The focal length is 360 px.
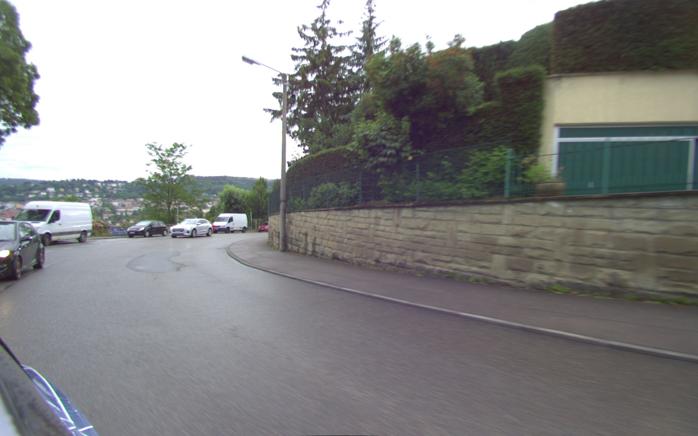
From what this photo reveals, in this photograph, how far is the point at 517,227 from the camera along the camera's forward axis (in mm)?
7583

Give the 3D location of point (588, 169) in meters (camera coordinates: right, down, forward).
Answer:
(5.42, -1.02, 8.03)

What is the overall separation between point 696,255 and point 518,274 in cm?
274

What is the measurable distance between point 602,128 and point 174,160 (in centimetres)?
4518

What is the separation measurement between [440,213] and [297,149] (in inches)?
626

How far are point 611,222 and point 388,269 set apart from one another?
514 centimetres

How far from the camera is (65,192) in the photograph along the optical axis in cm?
4584

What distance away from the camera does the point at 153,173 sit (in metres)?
44.0

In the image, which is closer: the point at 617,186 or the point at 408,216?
the point at 617,186

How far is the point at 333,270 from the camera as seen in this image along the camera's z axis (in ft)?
33.2

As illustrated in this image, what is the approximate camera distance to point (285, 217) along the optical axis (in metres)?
16.9

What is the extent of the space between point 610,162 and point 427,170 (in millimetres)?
4279

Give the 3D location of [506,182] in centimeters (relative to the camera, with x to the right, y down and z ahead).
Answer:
(388, -79, 864)

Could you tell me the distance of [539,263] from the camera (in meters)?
7.30

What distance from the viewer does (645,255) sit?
6.12 m

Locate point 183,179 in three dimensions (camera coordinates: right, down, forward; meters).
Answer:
(-19.70, -4.48, 44.74)

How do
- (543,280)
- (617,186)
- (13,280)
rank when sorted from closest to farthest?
(543,280)
(617,186)
(13,280)

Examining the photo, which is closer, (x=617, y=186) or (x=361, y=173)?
(x=617, y=186)

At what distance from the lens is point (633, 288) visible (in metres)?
6.26

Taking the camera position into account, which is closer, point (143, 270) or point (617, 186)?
point (617, 186)

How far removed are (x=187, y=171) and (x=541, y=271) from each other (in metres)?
43.5

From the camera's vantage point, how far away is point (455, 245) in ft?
28.5

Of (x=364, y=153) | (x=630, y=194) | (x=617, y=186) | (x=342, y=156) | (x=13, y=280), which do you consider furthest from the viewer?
(x=342, y=156)
